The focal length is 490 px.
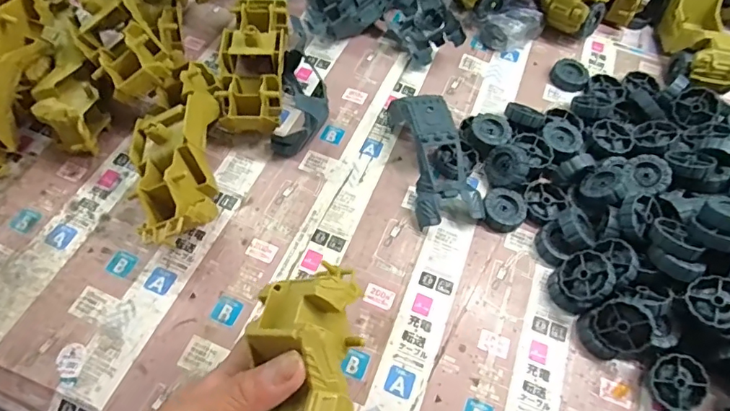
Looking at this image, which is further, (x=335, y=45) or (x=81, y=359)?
(x=335, y=45)

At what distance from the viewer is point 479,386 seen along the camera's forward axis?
36.2 cm

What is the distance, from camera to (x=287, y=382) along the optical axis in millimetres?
245

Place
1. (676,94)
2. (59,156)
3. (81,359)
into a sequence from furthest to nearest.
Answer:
(676,94)
(59,156)
(81,359)

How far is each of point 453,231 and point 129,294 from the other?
26.8 cm

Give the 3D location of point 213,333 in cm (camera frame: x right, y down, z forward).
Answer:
(-11.3, 9.6, 36.6)

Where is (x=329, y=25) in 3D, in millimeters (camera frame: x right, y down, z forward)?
(-38, -190, 516)

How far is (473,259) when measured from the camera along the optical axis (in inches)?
16.28

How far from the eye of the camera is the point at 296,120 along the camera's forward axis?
0.480 metres

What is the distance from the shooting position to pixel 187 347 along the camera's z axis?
0.358m

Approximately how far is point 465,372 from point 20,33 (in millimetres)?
459

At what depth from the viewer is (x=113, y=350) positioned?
354 mm

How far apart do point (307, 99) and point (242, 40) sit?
0.337 feet

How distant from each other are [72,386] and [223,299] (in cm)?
11.5

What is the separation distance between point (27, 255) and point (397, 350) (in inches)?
11.99

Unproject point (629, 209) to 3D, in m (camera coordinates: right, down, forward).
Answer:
(0.212, 0.003, 0.392)

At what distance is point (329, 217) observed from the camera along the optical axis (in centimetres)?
42.1

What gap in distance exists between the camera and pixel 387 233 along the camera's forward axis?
0.418m

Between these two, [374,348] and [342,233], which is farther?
[342,233]

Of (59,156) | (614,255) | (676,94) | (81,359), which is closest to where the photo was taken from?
(81,359)

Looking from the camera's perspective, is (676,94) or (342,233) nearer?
(342,233)

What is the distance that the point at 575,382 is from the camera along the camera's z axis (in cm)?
37.0

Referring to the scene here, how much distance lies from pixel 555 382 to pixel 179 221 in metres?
0.304
